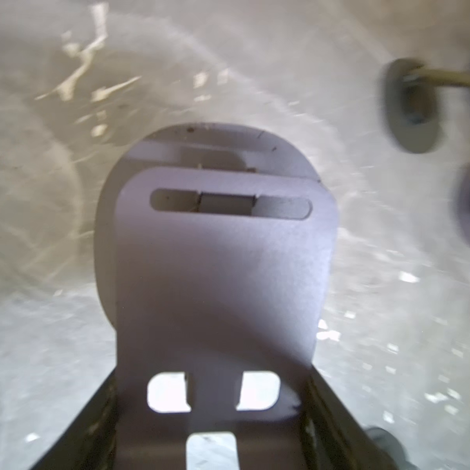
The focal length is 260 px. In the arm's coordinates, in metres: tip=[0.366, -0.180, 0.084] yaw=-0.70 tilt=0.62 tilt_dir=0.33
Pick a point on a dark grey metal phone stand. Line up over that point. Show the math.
Dark grey metal phone stand: at (196, 270)
Spot straight below the gripper: (207, 376)
Error right in the image: about -0.012 m
Error up in the image: about 0.039 m
Image right, in the arm's axes = (cos(yaw), sin(yaw)) = (cos(-0.70), sin(-0.70)) = (0.765, -0.644)
Image up, in the arm's axes = (-sin(yaw), cos(yaw)) = (0.644, 0.765)
Move = error right * image right + error up * image up = -0.012 * (0.765, -0.644) + 0.039 * (0.644, 0.765) = (0.016, 0.038) m
New position = tip + move = (0.366, -0.180) + (0.016, 0.038) = (0.382, -0.142) m
Length of the move = sqrt(0.016^2 + 0.038^2) = 0.041 m
Lined up to begin with (within 0.02 m)? 0.041 >= 0.02, so no
